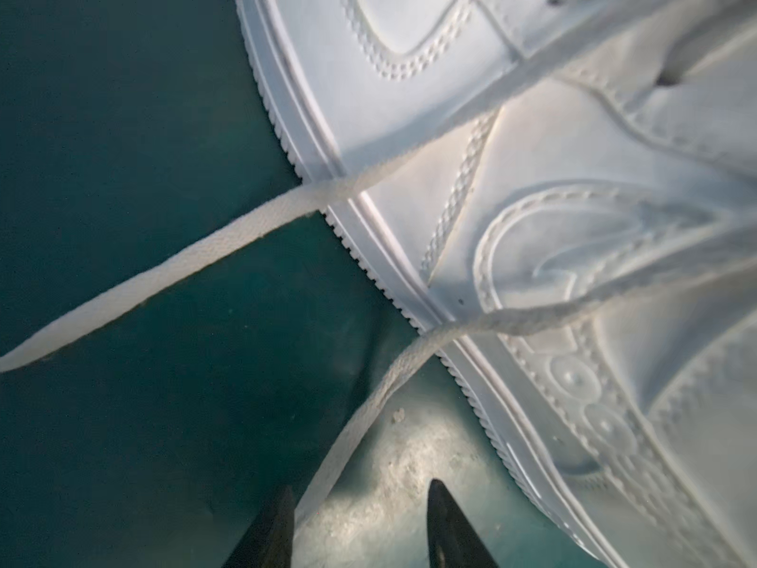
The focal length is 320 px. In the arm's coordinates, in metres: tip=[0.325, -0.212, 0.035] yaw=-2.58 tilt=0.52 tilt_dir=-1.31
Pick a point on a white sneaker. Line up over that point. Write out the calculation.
White sneaker: pixel (662, 143)
Spot straight below the gripper: (341, 460)
Gap right in the image ≈ 0.044 m
Gap up in the image ≈ 0.076 m
Image right, in the arm's axes = (cos(yaw), sin(yaw)) = (cos(-2.58), sin(-2.58)) = (-0.846, -0.533)
Image up, in the arm's axes = (-sin(yaw), cos(yaw)) = (0.533, -0.846)
Move = gap right × image right + gap up × image up = 0.044 × (-0.846, -0.533) + 0.076 × (0.533, -0.846) = (0.003, -0.088) m
Target = tip + move = (0.325, -0.212) + (0.003, -0.088) = (0.328, -0.300) m
Distance to move = √(0.003² + (-0.088)²) = 0.088 m
Already lined up (within 0.02 m)? 0.088 ≥ 0.02, so no
